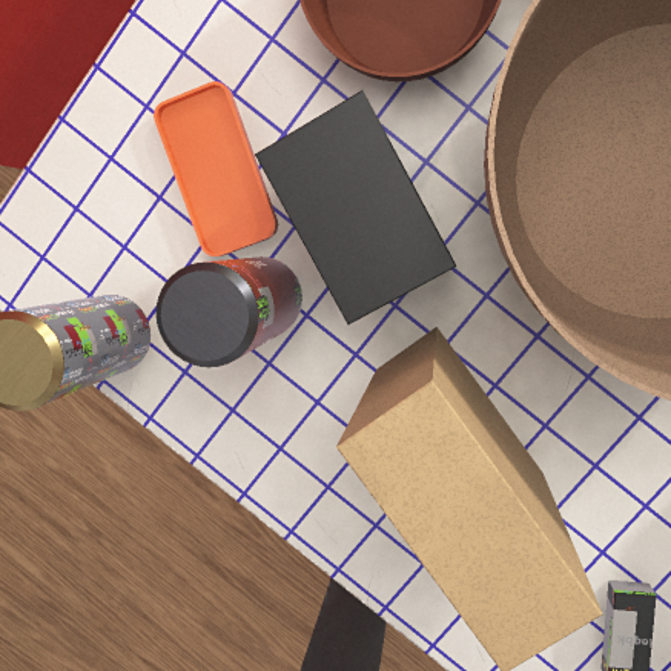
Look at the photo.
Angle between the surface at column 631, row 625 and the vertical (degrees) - 90 deg
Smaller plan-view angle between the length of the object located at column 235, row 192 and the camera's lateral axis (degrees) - 70 deg
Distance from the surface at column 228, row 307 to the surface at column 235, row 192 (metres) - 0.149 m
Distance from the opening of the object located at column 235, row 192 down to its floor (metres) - 0.008 m
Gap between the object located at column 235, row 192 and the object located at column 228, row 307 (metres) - 0.008 m
